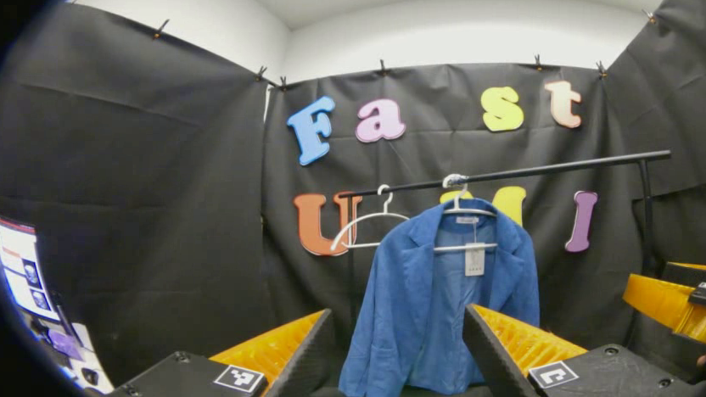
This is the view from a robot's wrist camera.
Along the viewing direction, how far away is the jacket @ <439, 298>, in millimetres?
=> About 570 mm
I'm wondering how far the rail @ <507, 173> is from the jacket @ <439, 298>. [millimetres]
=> About 355 mm
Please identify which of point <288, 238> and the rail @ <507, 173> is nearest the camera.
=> The rail @ <507, 173>
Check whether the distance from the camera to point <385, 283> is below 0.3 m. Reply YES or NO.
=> NO
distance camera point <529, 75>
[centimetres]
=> About 89.2 cm
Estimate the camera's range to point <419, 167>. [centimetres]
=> About 102.5 cm
